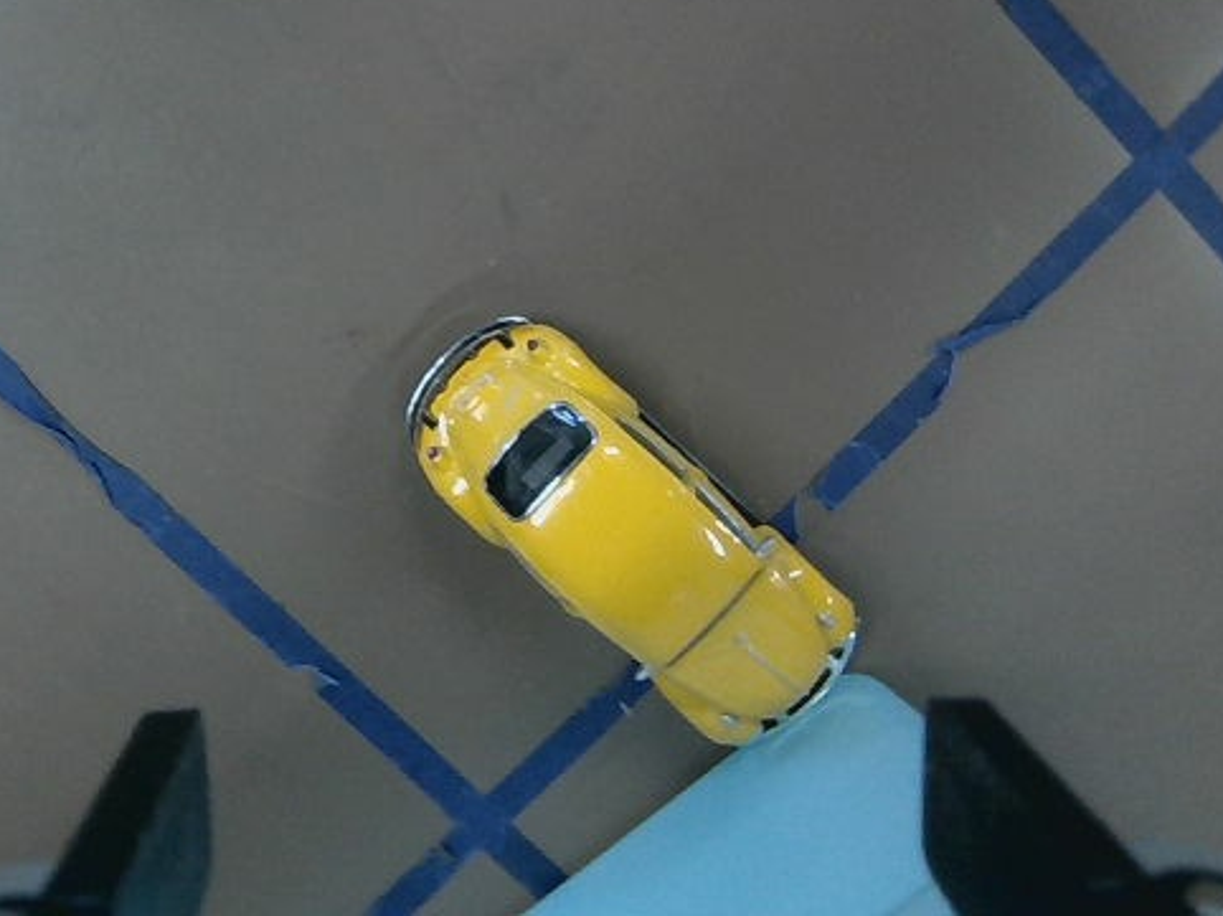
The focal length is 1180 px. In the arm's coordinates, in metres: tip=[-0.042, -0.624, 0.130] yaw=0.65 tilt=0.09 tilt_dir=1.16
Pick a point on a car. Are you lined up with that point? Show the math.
Car: pixel (541, 452)
Where the gripper would land: (487, 534)
Gap right in the image ≈ 0.012 m
Gap up in the image ≈ 0.020 m
Image right, in the arm's axes = (cos(yaw), sin(yaw)) = (cos(0.65), sin(0.65)) = (0.796, 0.605)
Image up, in the arm's axes = (-sin(yaw), cos(yaw)) = (-0.605, 0.796)
Move = gap right × image right + gap up × image up = 0.012 × (0.796, 0.605) + 0.020 × (-0.605, 0.796) = (-0.003, 0.023) m
New position = tip + move = (-0.042, -0.624) + (-0.003, 0.023) = (-0.045, -0.601) m
Length of the move = √((-0.003)² + 0.023²) = 0.023 m
Lined up (within 0.02 m)? 0.023 ≥ 0.02, so no
